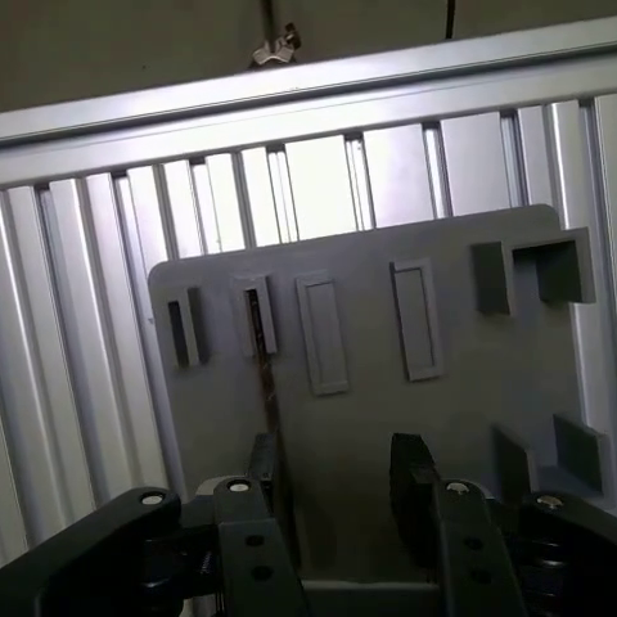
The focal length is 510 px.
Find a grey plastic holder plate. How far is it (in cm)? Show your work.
Location: (428, 328)
Edge pixels: (177, 438), (575, 376)
Span in the image = √((575 − 177)² + (438 − 376)²) = 403 px
True span ≈ 20.5 cm
Depth = focal length × true span ÷ span in the image = 510 × 20.5 ÷ 403 = 25.9 cm
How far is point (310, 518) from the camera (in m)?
0.261
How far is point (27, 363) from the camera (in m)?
0.261
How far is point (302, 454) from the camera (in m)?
0.258
